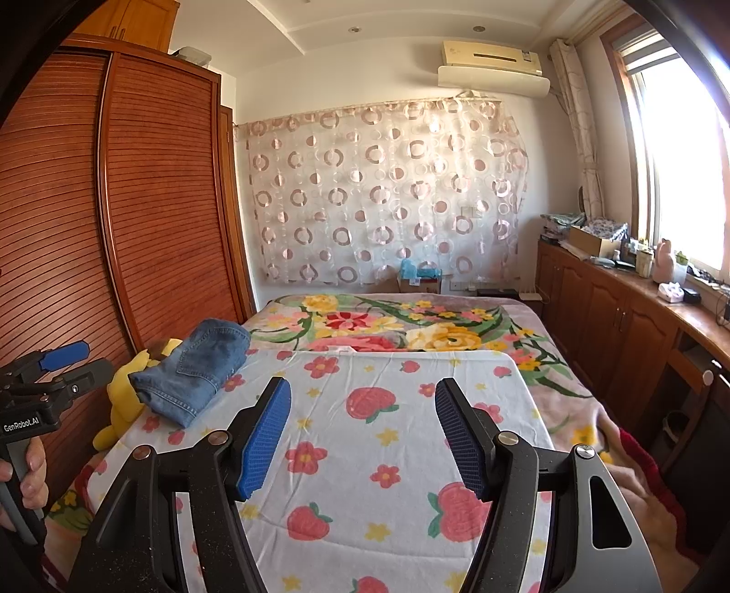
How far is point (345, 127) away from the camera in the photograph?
5.734 ft

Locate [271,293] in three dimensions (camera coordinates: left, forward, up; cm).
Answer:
(78.2, 235.4, 14.8)

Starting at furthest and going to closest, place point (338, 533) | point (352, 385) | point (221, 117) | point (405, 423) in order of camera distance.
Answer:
point (221, 117), point (352, 385), point (405, 423), point (338, 533)

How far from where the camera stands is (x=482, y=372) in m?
0.450

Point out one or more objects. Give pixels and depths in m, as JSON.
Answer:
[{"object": "floral blanket", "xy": [388, 324], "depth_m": 1.250}, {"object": "slatted wooden wardrobe", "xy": [151, 182], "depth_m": 0.753}, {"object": "pants", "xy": [196, 373], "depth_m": 0.411}]

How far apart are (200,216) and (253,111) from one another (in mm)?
1380

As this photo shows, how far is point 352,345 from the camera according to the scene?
42.82 inches

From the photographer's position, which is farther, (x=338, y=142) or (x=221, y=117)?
(x=338, y=142)

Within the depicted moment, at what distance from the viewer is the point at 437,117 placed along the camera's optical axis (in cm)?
161.9

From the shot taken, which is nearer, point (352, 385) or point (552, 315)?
point (352, 385)

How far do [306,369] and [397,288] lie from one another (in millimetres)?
1742

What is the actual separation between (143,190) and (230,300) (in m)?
0.727

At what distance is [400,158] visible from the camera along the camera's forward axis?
1.796 m

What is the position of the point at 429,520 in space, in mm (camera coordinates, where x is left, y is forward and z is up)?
(-68, 222, -212)

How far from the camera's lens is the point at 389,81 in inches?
61.21

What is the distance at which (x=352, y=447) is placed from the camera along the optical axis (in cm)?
33.0

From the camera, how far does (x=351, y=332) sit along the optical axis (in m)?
1.195

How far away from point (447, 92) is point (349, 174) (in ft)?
3.273
